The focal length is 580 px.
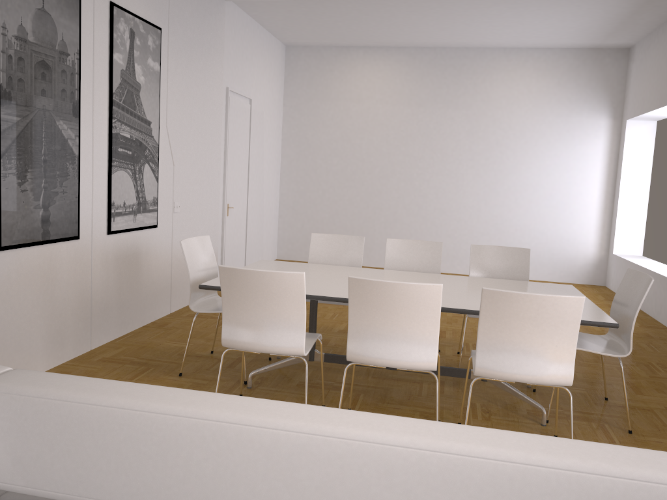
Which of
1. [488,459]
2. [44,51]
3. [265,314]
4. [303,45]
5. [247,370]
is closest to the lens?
[488,459]

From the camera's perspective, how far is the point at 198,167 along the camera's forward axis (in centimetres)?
610

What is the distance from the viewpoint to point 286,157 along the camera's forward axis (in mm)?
9542

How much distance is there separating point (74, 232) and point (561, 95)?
7224 mm

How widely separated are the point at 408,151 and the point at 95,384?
805 centimetres

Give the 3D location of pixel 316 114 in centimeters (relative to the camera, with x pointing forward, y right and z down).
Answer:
(938, -27, -200)

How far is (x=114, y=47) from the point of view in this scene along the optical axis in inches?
175

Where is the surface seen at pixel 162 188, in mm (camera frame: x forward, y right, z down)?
(5368, -1589, -460)

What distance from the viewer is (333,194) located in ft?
31.0

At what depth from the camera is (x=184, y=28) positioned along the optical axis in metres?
5.57

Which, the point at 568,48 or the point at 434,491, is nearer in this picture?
the point at 434,491

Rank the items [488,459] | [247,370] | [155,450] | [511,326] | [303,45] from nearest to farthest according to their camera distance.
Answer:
[488,459]
[155,450]
[511,326]
[247,370]
[303,45]

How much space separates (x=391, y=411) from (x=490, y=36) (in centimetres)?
624

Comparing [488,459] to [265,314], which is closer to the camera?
[488,459]

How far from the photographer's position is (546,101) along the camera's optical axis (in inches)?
341

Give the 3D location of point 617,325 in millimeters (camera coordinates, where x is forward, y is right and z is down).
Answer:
(3092, 1522, 471)

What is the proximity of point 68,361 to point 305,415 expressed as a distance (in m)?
3.39

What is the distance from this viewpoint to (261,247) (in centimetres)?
890

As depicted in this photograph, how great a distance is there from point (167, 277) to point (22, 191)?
6.98 ft

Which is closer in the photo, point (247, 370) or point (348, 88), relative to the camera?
point (247, 370)

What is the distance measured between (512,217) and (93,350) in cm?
653

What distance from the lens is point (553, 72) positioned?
8.61 m

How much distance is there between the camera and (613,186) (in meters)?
8.59
